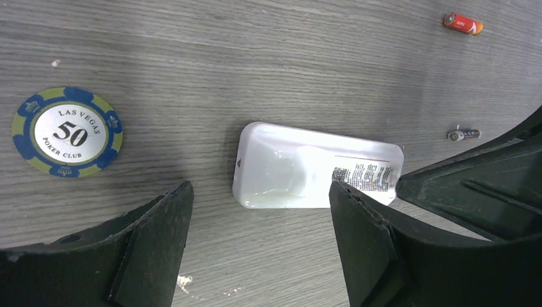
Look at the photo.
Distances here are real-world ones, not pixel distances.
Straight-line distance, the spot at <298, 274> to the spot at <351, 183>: three inches.
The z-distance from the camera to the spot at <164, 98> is five inches.
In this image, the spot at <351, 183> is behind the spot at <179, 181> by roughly one inch.
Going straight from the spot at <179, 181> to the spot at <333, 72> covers five inches.
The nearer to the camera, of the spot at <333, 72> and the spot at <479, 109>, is the spot at <333, 72>.
